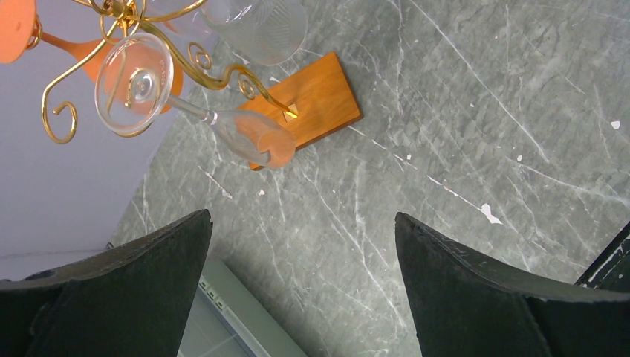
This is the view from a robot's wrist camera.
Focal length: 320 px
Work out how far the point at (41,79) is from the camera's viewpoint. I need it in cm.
Estimated at 46.9 centimeters.
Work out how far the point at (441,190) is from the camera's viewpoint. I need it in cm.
Estimated at 45.6 centimeters.
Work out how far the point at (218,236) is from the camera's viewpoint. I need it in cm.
Estimated at 60.4 centimeters.
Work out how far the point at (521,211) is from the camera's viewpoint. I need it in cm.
Estimated at 41.6 centimeters.
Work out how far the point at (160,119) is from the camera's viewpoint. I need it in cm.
Estimated at 65.6 centimeters.
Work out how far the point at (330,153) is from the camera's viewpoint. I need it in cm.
Estimated at 52.7 centimeters.
